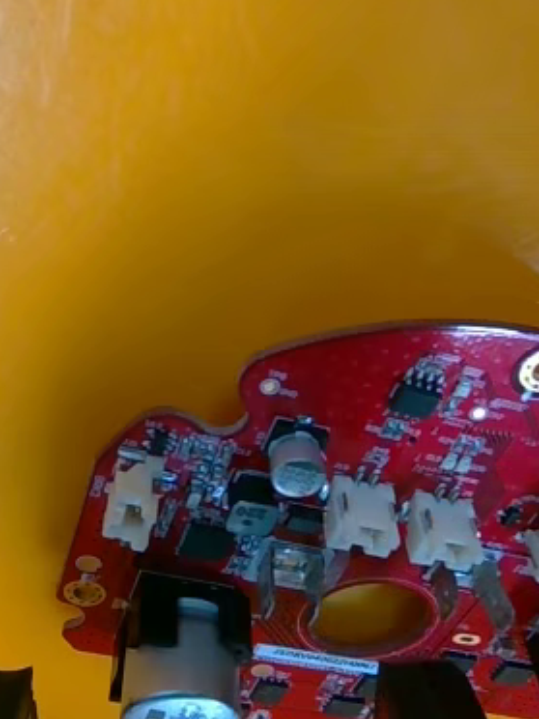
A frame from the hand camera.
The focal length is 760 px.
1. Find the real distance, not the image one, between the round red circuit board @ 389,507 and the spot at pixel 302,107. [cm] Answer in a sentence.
Measured point to point, the round red circuit board @ 389,507 and the spot at pixel 302,107 are 4.9 cm apart.
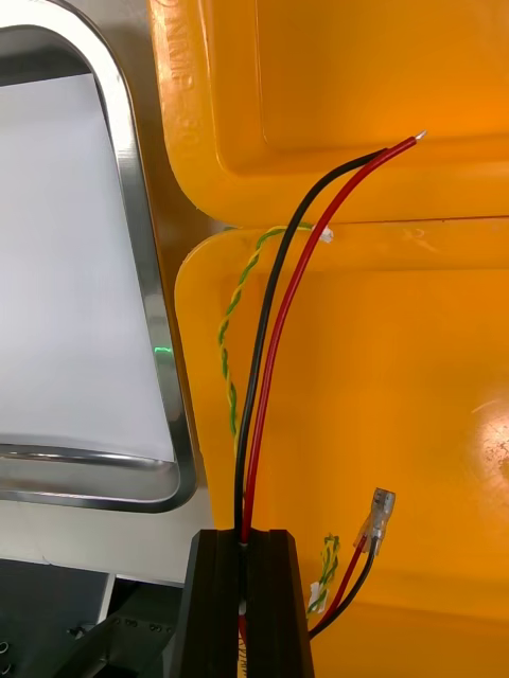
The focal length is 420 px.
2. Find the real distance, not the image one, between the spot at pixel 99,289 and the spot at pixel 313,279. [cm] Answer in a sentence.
Measured point to point, the spot at pixel 99,289 and the spot at pixel 313,279 are 11.4 cm apart.
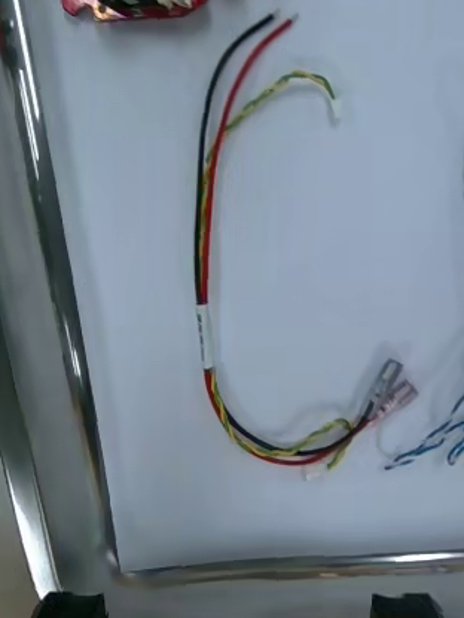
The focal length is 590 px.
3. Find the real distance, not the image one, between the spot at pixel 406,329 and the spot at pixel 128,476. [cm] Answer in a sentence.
Measured point to point, the spot at pixel 406,329 and the spot at pixel 128,476 are 11.9 cm apart.
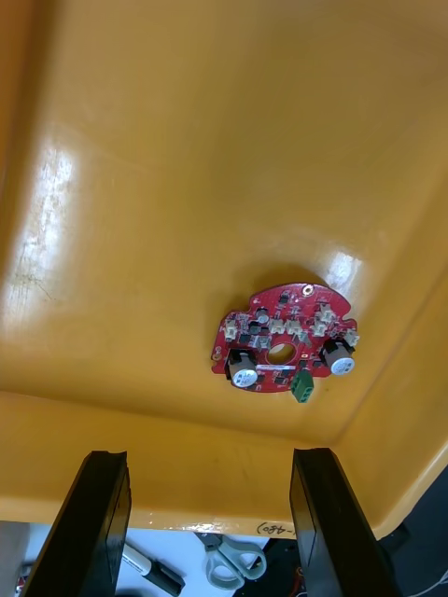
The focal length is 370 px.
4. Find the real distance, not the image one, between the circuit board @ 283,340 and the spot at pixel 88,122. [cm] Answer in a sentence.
Measured point to point, the circuit board @ 283,340 and the spot at pixel 88,122 are 16.2 cm apart.
